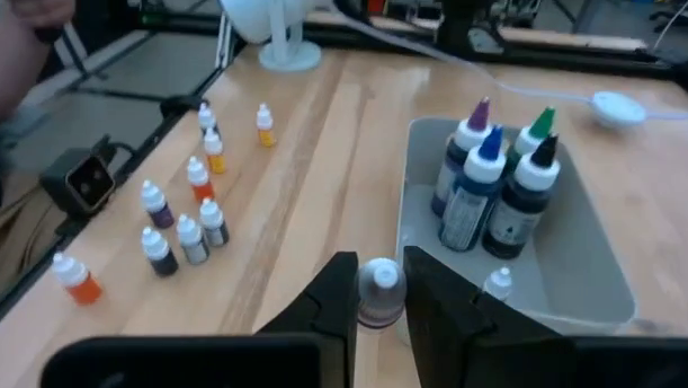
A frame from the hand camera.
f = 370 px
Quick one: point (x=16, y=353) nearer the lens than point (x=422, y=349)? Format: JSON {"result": false}
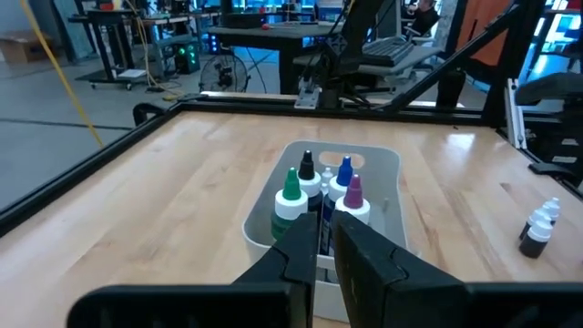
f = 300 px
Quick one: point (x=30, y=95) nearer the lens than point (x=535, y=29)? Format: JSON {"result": false}
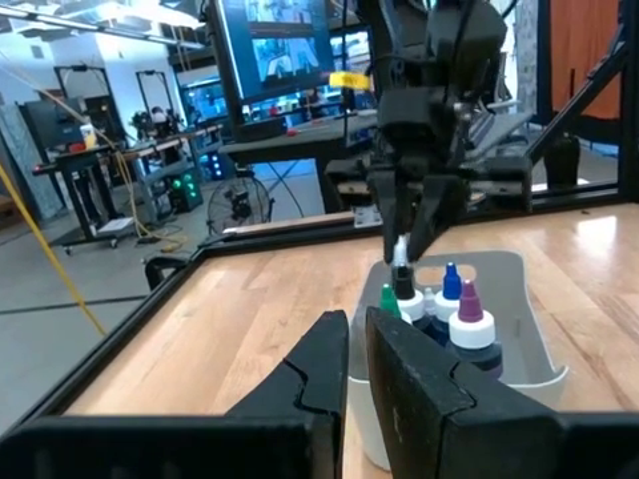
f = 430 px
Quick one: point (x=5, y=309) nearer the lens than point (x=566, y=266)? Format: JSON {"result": false}
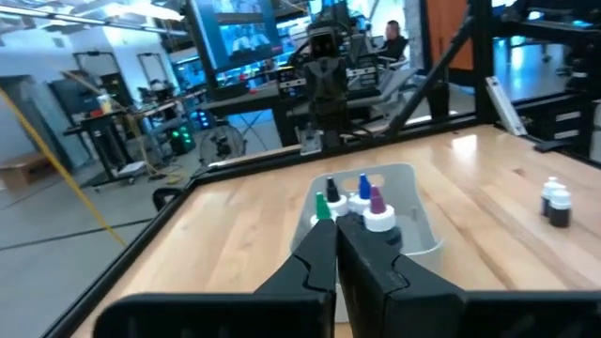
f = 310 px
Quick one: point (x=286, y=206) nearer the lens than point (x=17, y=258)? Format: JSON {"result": true}
